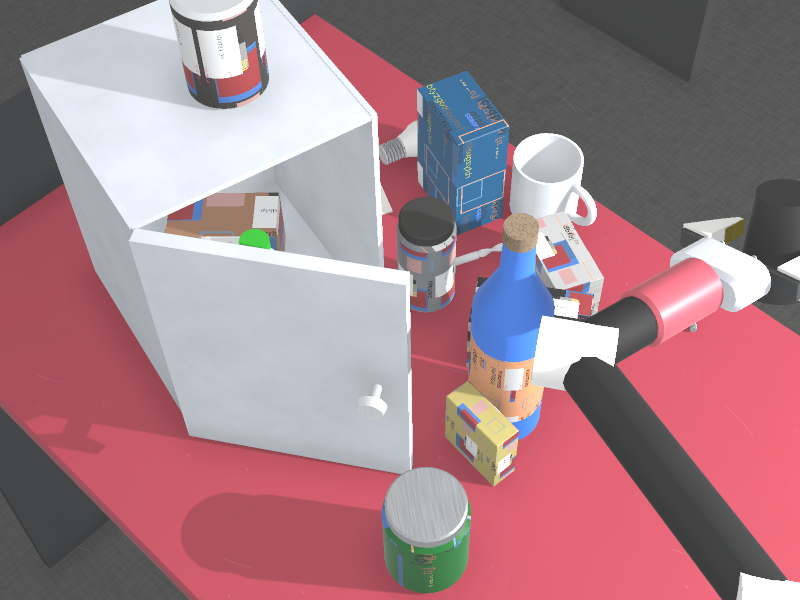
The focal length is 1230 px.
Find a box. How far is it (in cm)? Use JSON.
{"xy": [481, 433], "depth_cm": 117.5}
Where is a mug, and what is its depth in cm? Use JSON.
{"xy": [549, 167], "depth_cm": 144.3}
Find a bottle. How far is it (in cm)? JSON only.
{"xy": [510, 327], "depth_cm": 110.0}
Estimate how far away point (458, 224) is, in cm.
140.3
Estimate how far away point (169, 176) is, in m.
1.046
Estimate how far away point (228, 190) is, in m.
1.425
